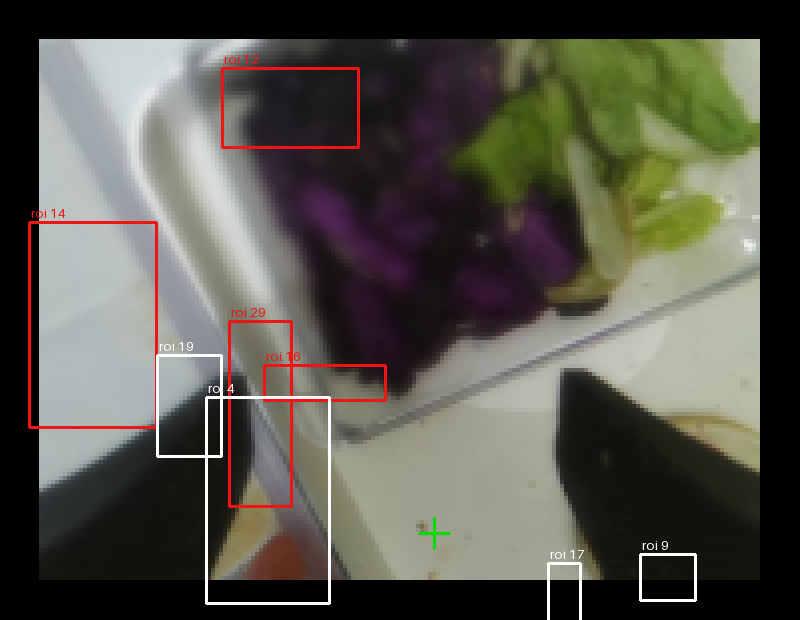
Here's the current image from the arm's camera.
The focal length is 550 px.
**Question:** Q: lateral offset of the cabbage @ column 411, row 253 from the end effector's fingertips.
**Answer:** 0.3 cm to the right

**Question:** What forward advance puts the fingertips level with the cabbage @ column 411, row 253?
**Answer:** approximately 8.0 cm

